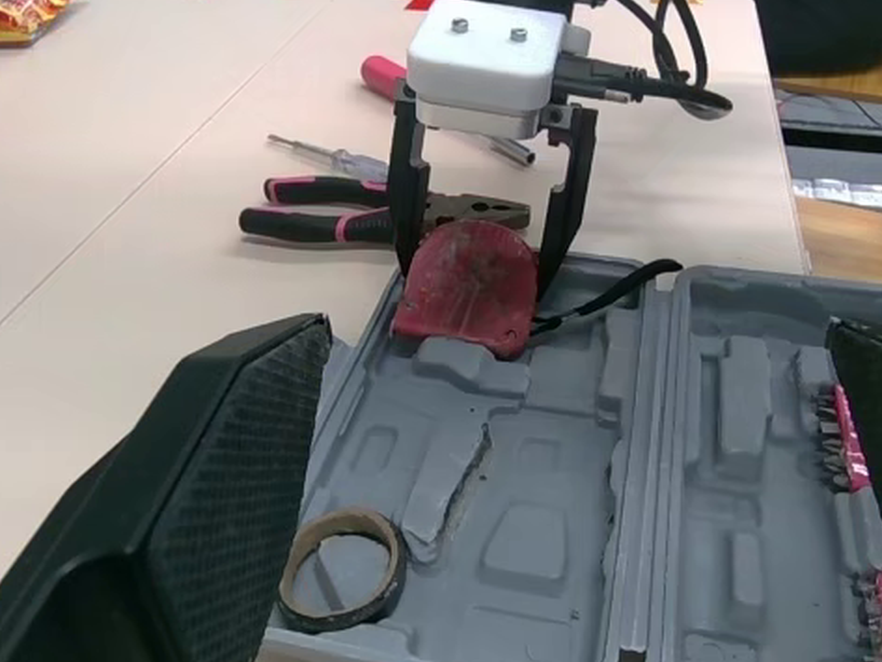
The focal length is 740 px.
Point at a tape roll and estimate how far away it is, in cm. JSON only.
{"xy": [349, 523], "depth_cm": 24.0}
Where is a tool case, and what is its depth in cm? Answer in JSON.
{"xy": [606, 495], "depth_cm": 25.4}
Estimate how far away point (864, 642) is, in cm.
21.5
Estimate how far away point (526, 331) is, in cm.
31.3
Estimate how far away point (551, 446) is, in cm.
27.1
